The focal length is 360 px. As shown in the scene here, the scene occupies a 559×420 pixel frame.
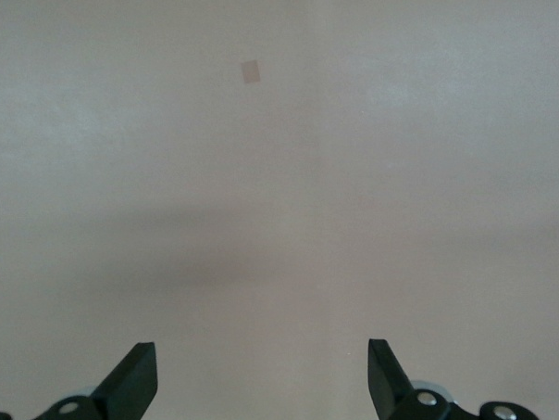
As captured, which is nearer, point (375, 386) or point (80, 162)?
point (375, 386)

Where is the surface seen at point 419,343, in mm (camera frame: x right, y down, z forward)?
(233, 222, 588)

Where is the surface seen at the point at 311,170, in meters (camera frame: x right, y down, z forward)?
(0.048, -0.059, 0.537)

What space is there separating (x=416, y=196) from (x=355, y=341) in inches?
10.18

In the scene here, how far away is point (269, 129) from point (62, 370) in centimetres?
54.6

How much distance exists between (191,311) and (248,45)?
0.421 m

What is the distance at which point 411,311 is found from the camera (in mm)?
576

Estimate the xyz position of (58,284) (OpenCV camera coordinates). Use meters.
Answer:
(-0.362, 0.122, 0.591)

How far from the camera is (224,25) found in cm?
50.1

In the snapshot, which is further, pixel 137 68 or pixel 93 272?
pixel 93 272

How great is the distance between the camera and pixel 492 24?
19.08 inches

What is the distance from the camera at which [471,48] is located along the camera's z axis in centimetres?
49.2

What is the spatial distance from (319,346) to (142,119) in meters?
0.456

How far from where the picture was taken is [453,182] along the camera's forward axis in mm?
531

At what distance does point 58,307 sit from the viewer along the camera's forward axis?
23.62 inches

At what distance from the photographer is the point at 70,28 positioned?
0.510m

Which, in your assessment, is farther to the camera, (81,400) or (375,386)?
(375,386)

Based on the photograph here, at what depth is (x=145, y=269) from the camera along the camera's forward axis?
1.904 feet

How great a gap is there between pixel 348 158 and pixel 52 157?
448 millimetres

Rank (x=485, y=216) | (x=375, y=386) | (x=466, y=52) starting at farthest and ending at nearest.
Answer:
1. (x=485, y=216)
2. (x=466, y=52)
3. (x=375, y=386)

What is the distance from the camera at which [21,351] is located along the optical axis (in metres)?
0.619

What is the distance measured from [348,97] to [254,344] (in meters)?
0.420

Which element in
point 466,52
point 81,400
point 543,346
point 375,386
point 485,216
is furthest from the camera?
point 543,346
